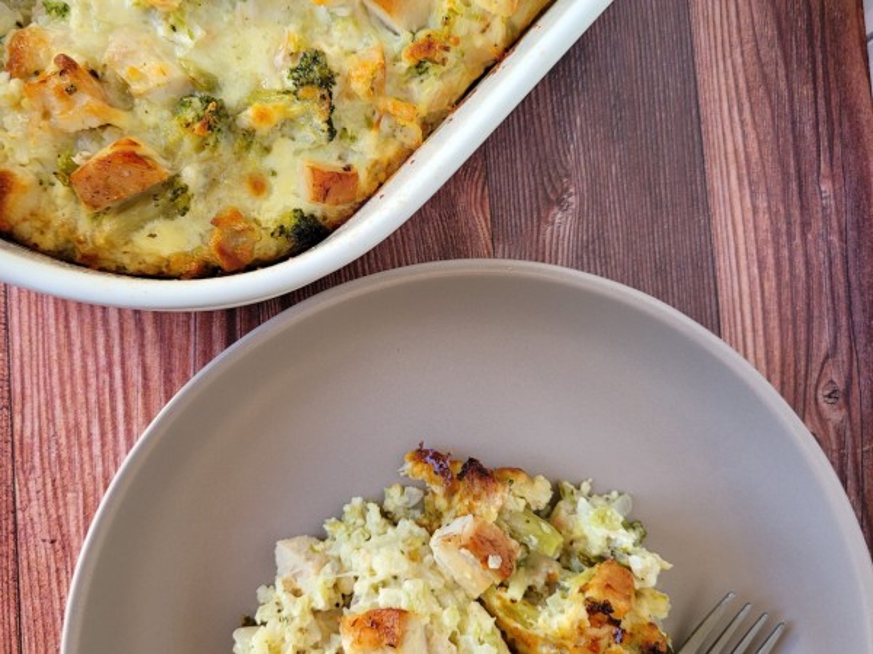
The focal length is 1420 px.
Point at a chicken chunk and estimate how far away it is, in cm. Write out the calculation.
Location: (72, 98)
Edges: (35, 79), (122, 124)
Size in the image = sqrt((122 - 35)^2 + (124 - 79)^2) = 98 px
Physical size: about 3.0 cm
Depth = focal length * physical size / size in the image = 1420 * 3.0 / 98 = 43.5 cm
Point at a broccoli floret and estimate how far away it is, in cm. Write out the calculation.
Location: (316, 89)
Edges: (306, 51), (329, 140)
Size in the image = sqrt((329 - 306)^2 + (140 - 51)^2) = 92 px
Physical size: about 2.9 cm
Depth = focal length * physical size / size in the image = 1420 * 2.9 / 92 = 44.8 cm
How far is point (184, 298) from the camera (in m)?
0.437
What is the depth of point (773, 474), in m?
0.499
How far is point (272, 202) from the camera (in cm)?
45.4
